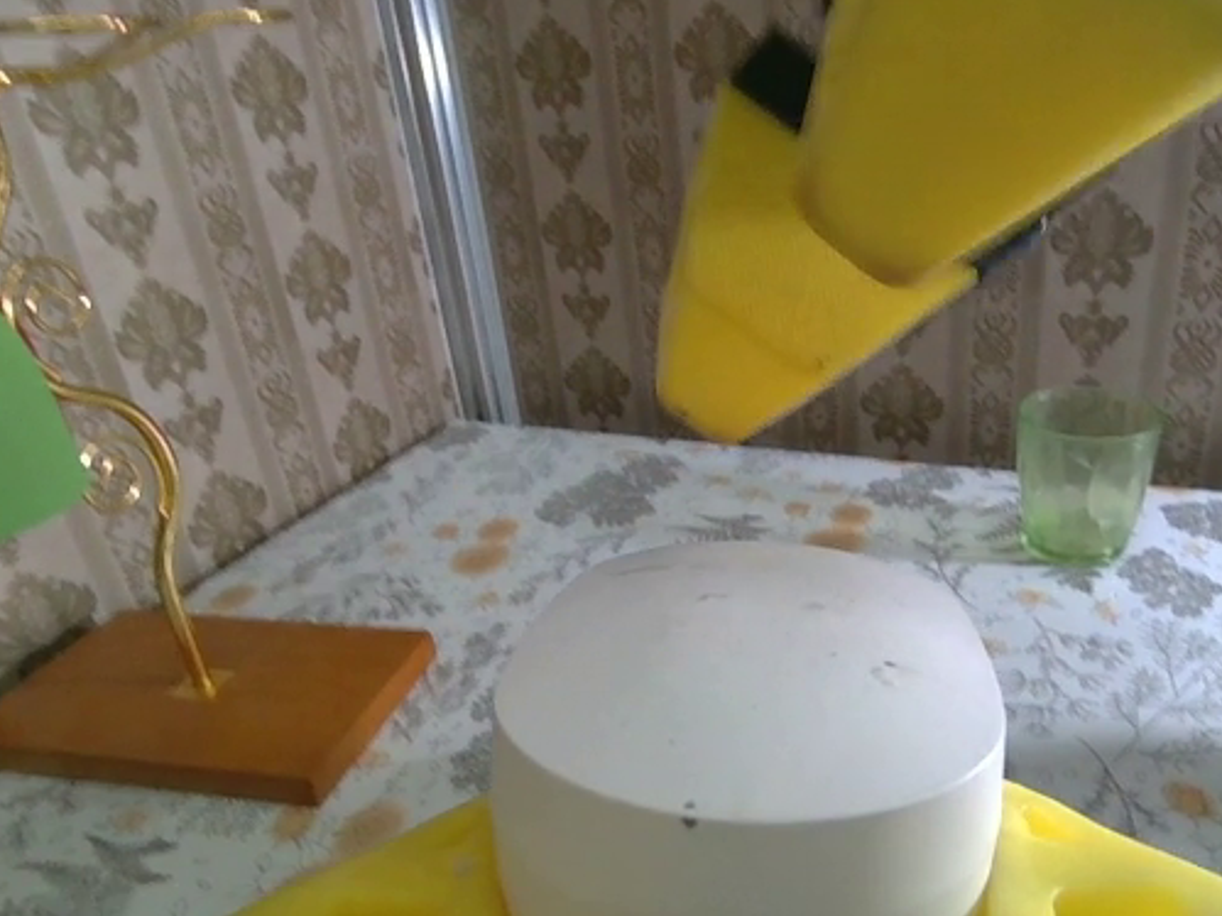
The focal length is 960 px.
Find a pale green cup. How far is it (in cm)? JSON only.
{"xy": [1083, 439], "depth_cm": 53.9}
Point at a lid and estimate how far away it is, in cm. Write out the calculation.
Position in the image: (713, 679)
Edge pixels: (503, 683), (995, 683)
Size in pixels = 995 - 503 = 492 px
Real size ≈ 3.7 cm
Distance = focal length × real size / size in pixels = 960 × 3.7 / 492 = 7.2 cm
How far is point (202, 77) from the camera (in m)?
0.624
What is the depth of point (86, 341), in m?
0.572
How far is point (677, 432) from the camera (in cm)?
87.1
